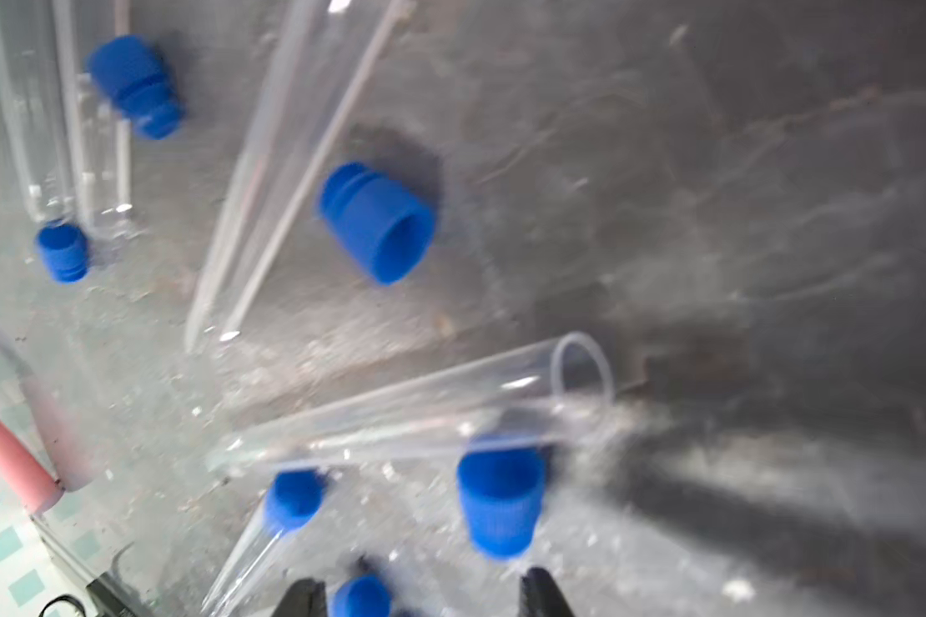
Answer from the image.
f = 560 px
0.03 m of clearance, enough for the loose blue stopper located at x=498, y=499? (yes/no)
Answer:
yes
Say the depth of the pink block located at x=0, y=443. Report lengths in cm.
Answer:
45.4 cm
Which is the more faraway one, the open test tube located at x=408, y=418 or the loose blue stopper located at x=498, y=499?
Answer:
the open test tube
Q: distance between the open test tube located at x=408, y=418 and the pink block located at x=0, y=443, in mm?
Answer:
471 mm
